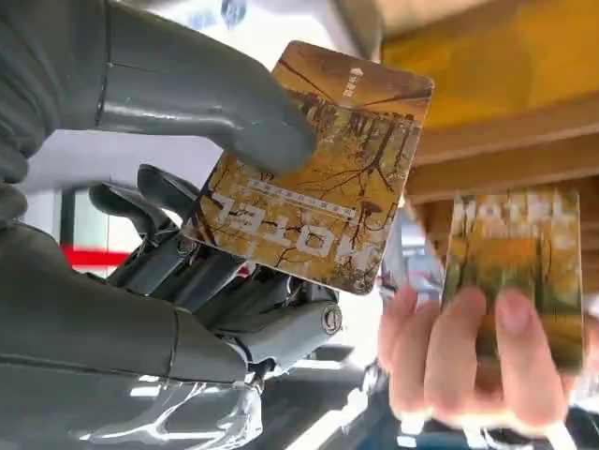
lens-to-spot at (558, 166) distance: 19 centimetres
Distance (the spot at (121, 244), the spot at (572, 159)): 337 centimetres
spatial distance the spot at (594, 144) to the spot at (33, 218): 390 centimetres
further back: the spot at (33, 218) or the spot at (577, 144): The spot at (33, 218)
